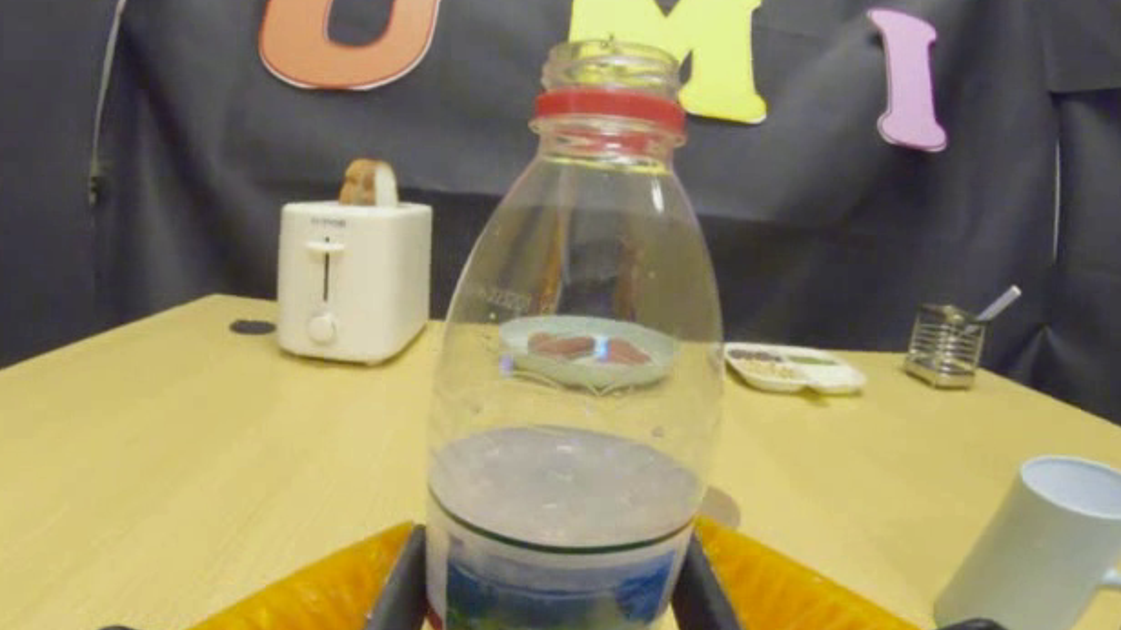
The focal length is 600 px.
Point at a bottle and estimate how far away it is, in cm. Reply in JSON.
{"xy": [572, 477], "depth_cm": 10.4}
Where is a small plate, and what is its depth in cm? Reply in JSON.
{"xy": [794, 366], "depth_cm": 63.0}
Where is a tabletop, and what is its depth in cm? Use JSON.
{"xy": [128, 477], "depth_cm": 27.2}
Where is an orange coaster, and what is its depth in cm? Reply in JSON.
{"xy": [312, 616], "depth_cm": 9.8}
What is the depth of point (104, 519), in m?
0.228
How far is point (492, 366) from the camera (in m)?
0.109
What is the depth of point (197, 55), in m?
0.701
